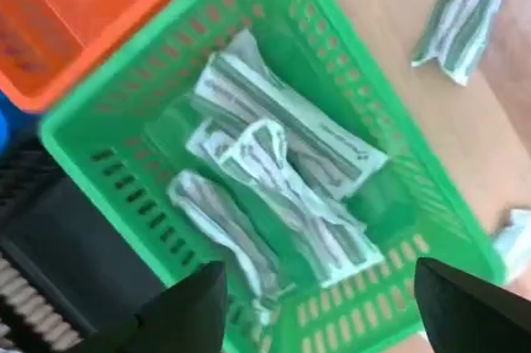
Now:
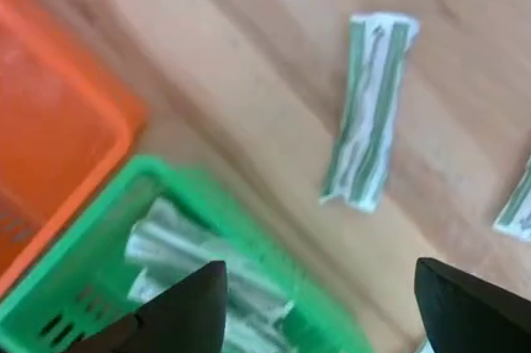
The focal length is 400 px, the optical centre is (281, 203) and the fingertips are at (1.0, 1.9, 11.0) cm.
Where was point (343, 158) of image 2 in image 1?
[447, 15]
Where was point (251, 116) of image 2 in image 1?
out of view
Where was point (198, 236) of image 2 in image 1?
[277, 83]
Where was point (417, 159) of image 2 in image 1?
[519, 31]
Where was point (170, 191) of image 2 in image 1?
[257, 22]
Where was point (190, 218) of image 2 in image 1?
[269, 64]
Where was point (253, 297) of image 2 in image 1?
[321, 167]
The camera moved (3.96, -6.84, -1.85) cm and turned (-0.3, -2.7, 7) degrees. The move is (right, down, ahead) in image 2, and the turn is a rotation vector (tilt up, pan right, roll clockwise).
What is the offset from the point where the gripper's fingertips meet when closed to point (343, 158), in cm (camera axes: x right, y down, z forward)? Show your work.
Same point in image 1: (447, 15)
Lens distortion: small
Corrected for the turn = (447, 15) rotated by (0.3, 2.7, -7) degrees = (445, -12)
Parallax in y = -12 - 158 = -170 px
Pixels from centre = -12 - 203 = -215 px
Depth = (focal length × move down - pixels from centre × move ahead) / parallax = (400 × (-6.84) - (-215) × (-1.85)) / (-170) = (-2736 - 397.75) / (-170) = -3133.75 / (-170) = 18.4 cm
Right of the camera = (x - centre x) × depth / focal length = (343 - 281) × 18.4 / 400 = 2.9 cm
Down from the camera = (y - centre y) × depth / focal length = (158 - 203) × 18.4 / 400 = -2.1 cm
From the fingertips = (right, down, depth) - fingertips = (2.9, -2.1, 18.4) - (1.0, 1.9, 11.0) = (1.9, -4.0, 7.4) cm
Would closing now pinch that exact spot? no
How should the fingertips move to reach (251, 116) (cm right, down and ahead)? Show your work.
Same point in image 1: out of view, so can't triangulate
Estimated depth ≈ 18.5 cm
Right of the camera = (x - centre x) × depth / focal length = (251 - 281) × 18.5 / 400 = -1.4 cm
Down from the camera = (y - centre y) × depth / focal length = (116 - 203) × 18.5 / 400 = -4.0 cm
From the fingertips = (right, down, depth) - fingertips = (-1.4, -4.0, 18.5) - (1.0, 1.9, 11.0) = (-2.4, -5.9, 7.5) cm
Would closing now pinch that exact spot? no
